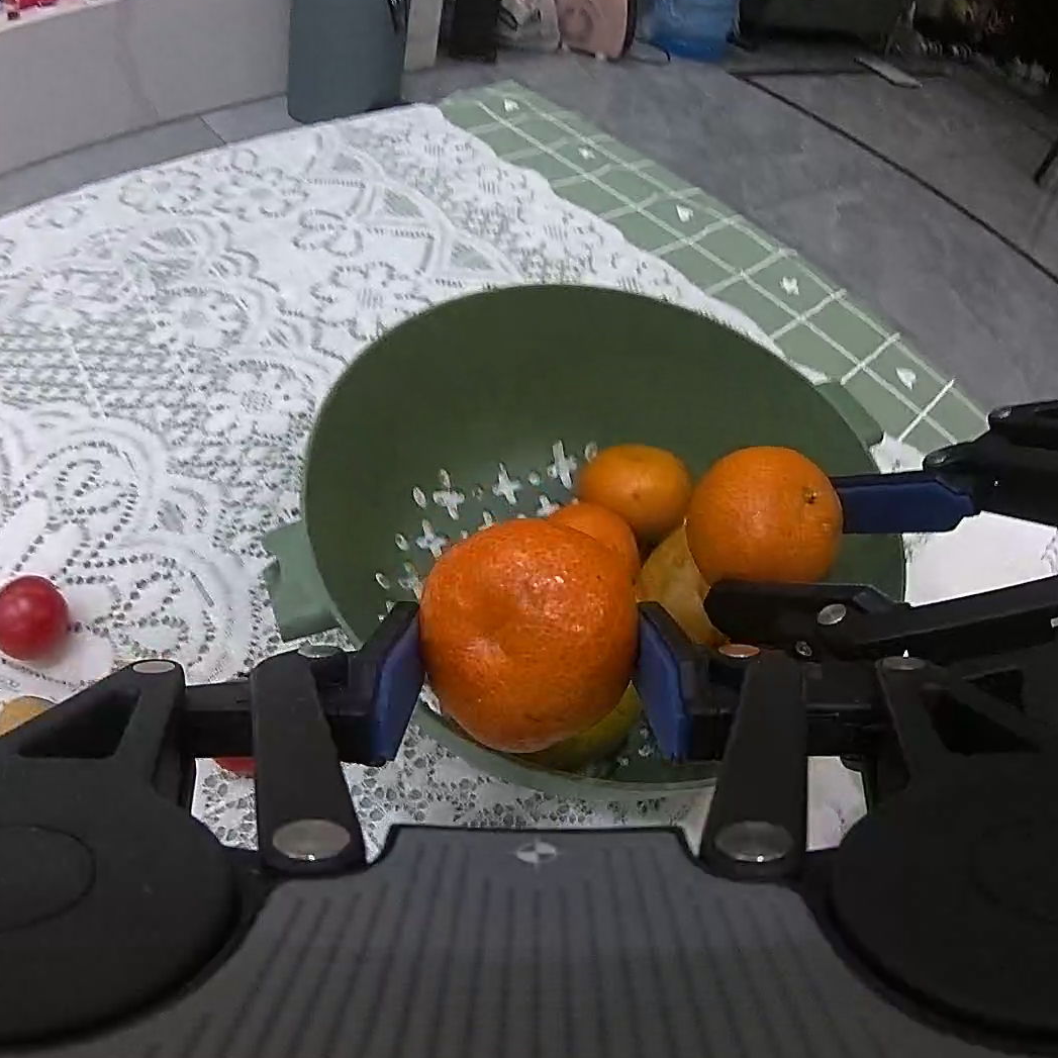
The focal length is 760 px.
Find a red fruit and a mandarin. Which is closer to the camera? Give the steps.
Red fruit: pixel (27, 615), depth: about 21.8 cm
Mandarin: pixel (525, 633), depth: about 13.1 cm
Comparison: 13.1 < 21.8
Closer: mandarin
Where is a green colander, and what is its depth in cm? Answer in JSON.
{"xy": [532, 364], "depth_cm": 30.5}
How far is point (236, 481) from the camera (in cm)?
30.3
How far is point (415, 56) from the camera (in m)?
1.641
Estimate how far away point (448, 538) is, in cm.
30.2
